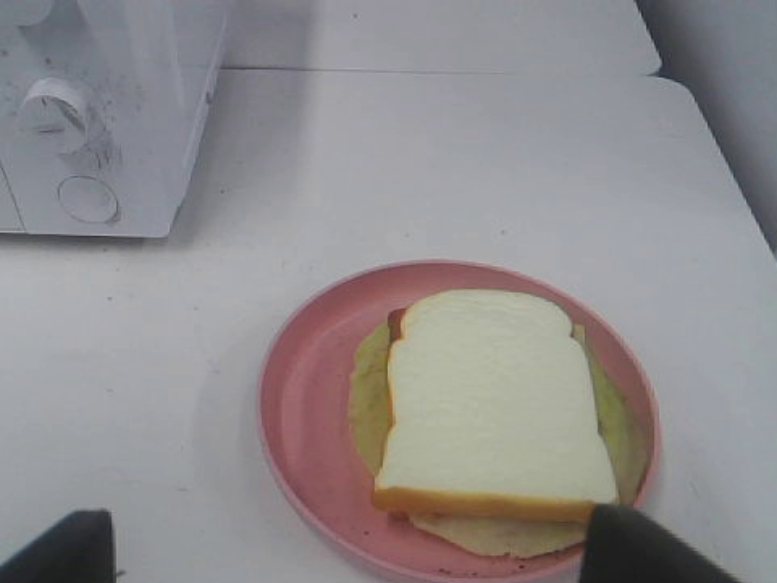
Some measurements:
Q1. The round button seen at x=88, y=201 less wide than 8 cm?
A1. yep

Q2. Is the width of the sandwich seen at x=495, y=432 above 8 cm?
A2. yep

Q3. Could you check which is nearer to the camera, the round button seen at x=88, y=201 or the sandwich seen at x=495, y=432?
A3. the sandwich

